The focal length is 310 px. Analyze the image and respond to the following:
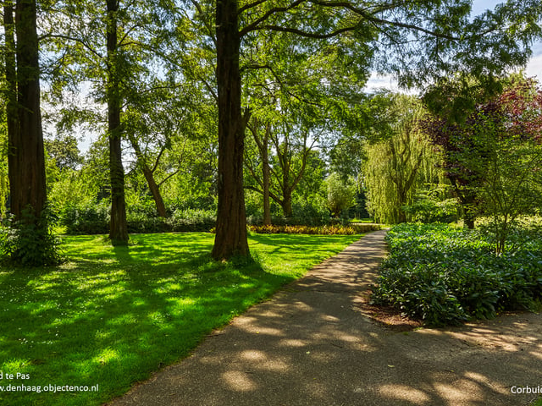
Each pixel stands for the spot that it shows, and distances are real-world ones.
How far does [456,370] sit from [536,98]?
68.3 feet

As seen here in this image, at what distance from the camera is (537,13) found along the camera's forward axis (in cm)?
627

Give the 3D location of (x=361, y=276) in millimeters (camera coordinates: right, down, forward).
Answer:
(2343, 1901, 7936)

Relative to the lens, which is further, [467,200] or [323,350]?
[467,200]

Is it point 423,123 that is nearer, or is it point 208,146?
point 423,123

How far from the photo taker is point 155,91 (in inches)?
433

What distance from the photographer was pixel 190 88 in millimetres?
13293

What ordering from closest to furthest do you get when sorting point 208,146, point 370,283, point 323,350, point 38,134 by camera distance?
point 323,350, point 370,283, point 38,134, point 208,146

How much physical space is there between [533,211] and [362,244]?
7.97 metres

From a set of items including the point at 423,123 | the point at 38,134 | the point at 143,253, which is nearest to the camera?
the point at 38,134

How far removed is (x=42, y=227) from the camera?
8725 millimetres

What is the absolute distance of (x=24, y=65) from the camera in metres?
8.53

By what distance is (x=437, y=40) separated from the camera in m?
7.46

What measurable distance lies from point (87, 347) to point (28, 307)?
2.33 m

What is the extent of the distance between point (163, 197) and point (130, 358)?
1181 inches

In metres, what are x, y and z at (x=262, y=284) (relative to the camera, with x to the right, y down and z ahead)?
(-0.20, 1.82, 6.81)

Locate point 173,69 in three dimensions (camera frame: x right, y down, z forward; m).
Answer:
(-3.47, -4.73, 10.88)

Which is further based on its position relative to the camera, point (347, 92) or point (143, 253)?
point (347, 92)

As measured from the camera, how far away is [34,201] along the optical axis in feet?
28.5

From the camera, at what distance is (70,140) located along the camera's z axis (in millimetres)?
15190

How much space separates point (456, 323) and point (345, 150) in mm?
20889

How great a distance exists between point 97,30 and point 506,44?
37.7 feet

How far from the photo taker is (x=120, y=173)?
13256 millimetres
